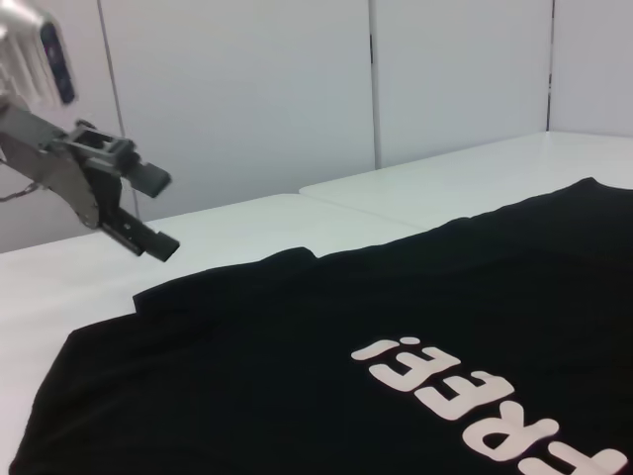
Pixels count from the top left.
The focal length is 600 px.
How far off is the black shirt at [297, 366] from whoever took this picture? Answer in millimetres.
397
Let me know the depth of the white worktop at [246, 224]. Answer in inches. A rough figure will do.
30
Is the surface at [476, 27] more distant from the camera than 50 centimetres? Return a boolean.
true
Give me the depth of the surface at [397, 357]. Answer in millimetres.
399
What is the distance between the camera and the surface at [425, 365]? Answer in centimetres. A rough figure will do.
39
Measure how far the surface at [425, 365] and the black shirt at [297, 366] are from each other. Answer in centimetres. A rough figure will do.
8
